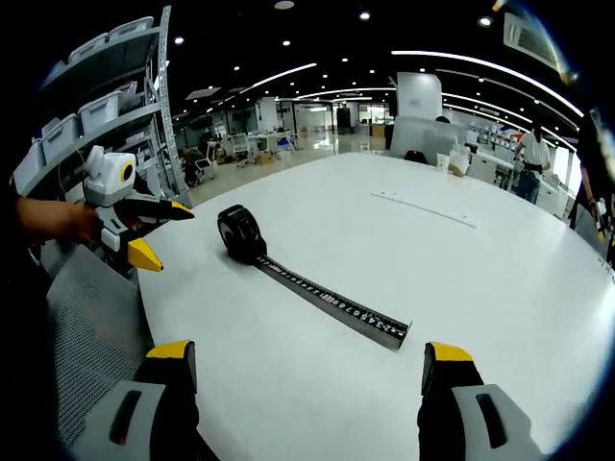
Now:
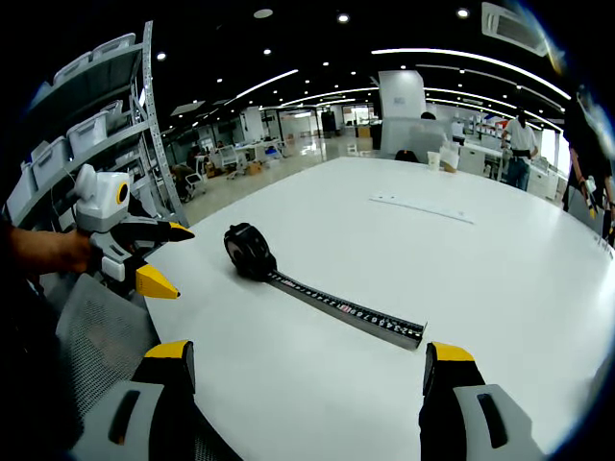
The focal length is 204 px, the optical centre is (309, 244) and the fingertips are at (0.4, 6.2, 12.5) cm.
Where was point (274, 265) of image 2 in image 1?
[264, 249]
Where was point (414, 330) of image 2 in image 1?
[397, 328]
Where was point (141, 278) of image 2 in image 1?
[132, 250]
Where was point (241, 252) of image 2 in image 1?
[232, 233]
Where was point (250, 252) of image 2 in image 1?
[240, 233]
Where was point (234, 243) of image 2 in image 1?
[226, 224]
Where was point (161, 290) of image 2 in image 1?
[147, 262]
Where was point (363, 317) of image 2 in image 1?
[345, 309]
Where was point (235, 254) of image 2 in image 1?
[227, 236]
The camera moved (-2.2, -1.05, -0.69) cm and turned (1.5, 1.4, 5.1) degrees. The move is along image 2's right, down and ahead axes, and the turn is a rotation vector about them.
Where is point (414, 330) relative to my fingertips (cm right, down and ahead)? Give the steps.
In image 1: (397, 328)
Lens distortion: too large to triangulate
Estimated depth ~ 19.4 cm
Right of the camera ~ 11.8 cm
Down from the camera ~ 9.7 cm
From the fingertips = (right, down, depth) - fingertips = (11.8, 9.7, 19.4) - (0.4, 6.2, 12.5) = (11.4, 3.5, 6.9) cm
Between the fingers? no
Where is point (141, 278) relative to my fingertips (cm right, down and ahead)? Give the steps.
In image 1: (132, 250)
Lens distortion: too large to triangulate
Estimated depth ~ 13.8 cm
Right of the camera ~ -15.4 cm
Down from the camera ~ 3.0 cm
From the fingertips = (right, down, depth) - fingertips = (-15.4, 3.0, 13.8) - (0.4, 6.2, 12.5) = (-15.8, -3.2, 1.3) cm
Between the fingers? no
